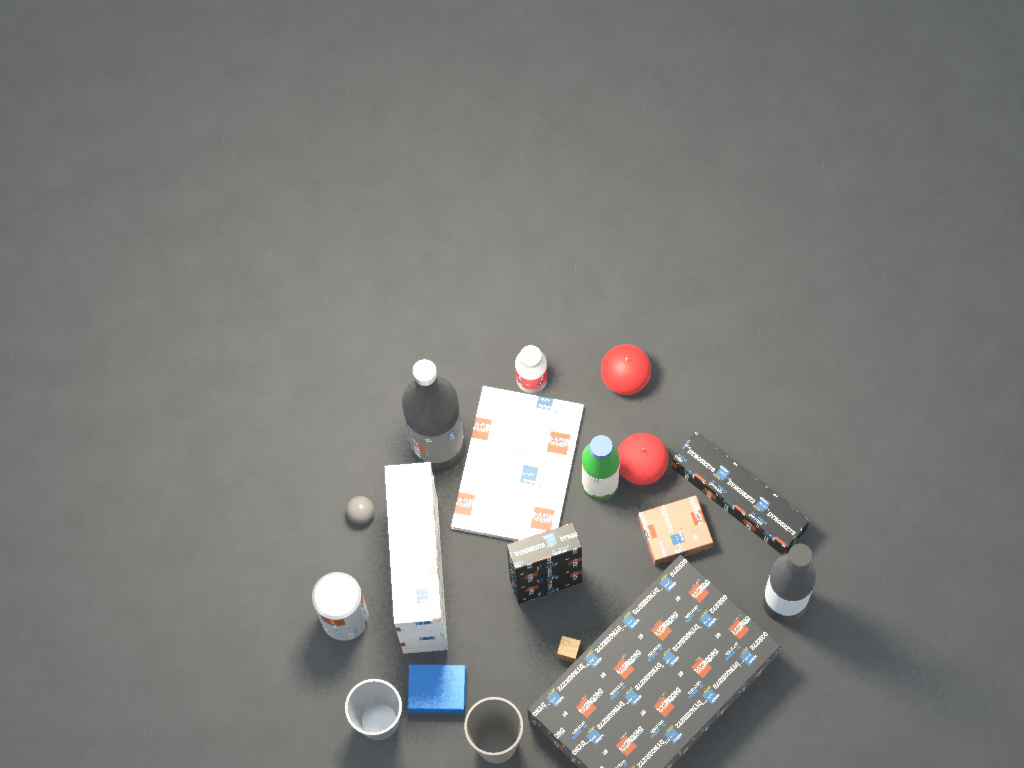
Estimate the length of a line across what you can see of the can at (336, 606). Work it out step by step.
Actual span ≈ 6.2 cm
Endpoints: (318, 613), (363, 598)
Apparent span = √((363 − 318)² + (613 − 598)²) = 47 px
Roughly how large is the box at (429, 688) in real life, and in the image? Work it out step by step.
Actual span ≈ 7.8 cm
Endpoints: (408, 688), (465, 689)
Apparent span = √((465 − 408)² + (689 − 688)²) = 57 px
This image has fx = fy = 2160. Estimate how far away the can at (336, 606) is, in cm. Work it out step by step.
Depth = focal length × actual span ÷ apparent span = 2160 × 6.2 ÷ 47 = 284.9 cm
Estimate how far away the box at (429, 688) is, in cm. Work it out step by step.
Depth = focal length × actual span ÷ apparent span = 2160 × 7.8 ÷ 57 = 295.6 cm
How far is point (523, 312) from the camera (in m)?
3.17
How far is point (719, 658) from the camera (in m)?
2.92
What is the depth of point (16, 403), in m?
3.14
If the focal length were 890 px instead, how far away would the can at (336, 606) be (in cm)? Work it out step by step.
Depth = focal length × actual span ÷ apparent span = 890 × 6.2 ÷ 47 = 117.4 cm
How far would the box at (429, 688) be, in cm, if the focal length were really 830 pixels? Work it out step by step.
Depth = focal length × actual span ÷ apparent span = 830 × 7.8 ÷ 57 = 113.6 cm
